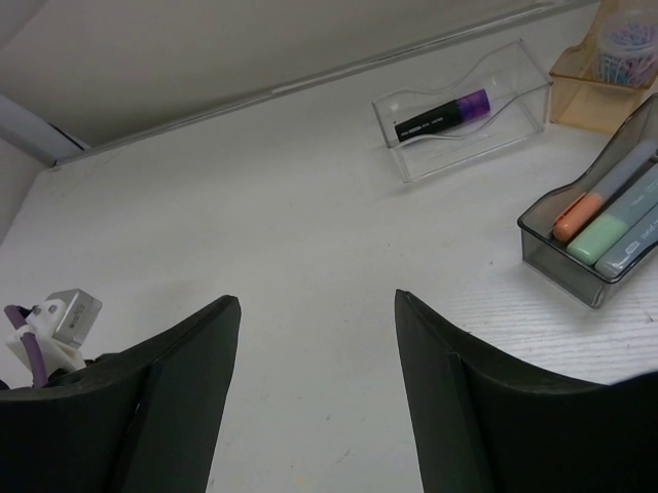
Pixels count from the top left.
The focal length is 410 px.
**Question:** How far would my fingertips travel in a straight line to get to the orange-ended marker at pixel (586, 205)?
A: 0.139 metres B: 0.295 metres C: 0.626 metres
**Answer:** B

**Question:** Looking at the image, how far left or right of the fingertips is the green-ended marker at pixel (638, 199)?
A: 0.258 metres to the left B: 0.258 metres to the right
**Answer:** B

**Question:** How far to go forward till I'm level with the green-ended marker at pixel (638, 199)?
A: 0.160 metres B: 0.272 metres
**Answer:** A

